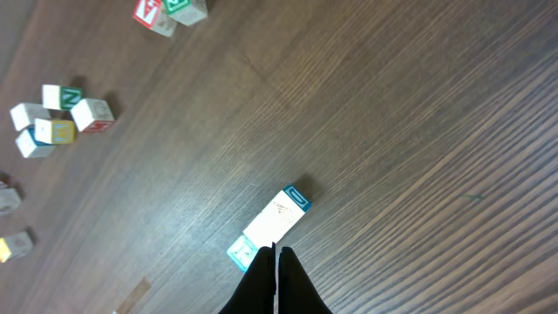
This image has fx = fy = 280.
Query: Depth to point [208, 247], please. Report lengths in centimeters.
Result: 32.4 cm.
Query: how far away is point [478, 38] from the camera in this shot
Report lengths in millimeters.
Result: 220 mm.
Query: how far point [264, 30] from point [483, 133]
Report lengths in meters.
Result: 0.214 m.
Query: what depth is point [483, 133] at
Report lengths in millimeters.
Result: 224 mm.
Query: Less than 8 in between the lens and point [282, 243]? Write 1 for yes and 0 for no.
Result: 0
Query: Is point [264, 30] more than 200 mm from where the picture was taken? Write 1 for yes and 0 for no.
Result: 1
